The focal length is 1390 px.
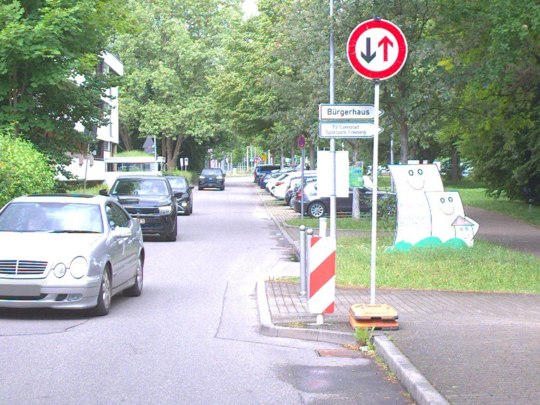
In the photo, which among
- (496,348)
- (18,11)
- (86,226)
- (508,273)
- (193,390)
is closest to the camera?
(193,390)

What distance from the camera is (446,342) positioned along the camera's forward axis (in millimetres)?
12303

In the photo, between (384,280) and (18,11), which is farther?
(18,11)

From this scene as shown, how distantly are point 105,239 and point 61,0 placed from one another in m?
18.7

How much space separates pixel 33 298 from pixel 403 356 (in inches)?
216

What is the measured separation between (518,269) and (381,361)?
1193 centimetres

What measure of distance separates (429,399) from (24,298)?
23.6 feet

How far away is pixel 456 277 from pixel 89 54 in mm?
17926

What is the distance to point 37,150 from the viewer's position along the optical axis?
33.2m

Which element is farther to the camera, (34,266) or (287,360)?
(34,266)

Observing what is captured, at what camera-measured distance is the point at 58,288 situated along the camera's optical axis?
15.3m

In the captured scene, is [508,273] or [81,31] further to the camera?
[81,31]

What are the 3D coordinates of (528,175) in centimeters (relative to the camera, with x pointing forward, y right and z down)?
(5109, 952, -97)

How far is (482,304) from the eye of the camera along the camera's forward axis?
1778cm

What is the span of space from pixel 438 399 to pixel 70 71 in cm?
2739

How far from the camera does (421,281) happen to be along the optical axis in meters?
20.7

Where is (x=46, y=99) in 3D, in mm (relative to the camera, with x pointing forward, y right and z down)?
(38079, -6122, -2807)

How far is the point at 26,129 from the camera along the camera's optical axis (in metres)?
36.8

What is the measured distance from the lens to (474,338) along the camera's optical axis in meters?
12.6

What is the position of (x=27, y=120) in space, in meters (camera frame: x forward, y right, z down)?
(36.67, -6.40, -2.16)

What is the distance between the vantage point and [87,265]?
15497 millimetres

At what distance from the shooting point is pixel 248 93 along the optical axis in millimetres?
69147

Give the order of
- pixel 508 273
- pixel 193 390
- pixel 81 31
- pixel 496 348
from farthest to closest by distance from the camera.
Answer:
pixel 81 31 > pixel 508 273 > pixel 496 348 > pixel 193 390
